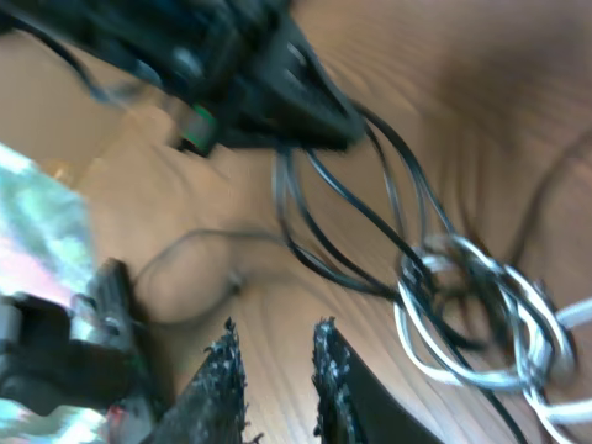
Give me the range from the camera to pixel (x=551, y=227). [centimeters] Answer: Looks like 27.6 cm.
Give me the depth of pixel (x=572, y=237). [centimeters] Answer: 26.7 cm from the camera.
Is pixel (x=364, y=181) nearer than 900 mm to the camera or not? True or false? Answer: true
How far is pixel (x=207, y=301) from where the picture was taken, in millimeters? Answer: That's 438 mm.
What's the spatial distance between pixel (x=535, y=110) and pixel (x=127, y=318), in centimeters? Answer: Estimated: 46.6 cm.
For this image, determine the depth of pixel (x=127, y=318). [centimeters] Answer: That's 47.5 cm.
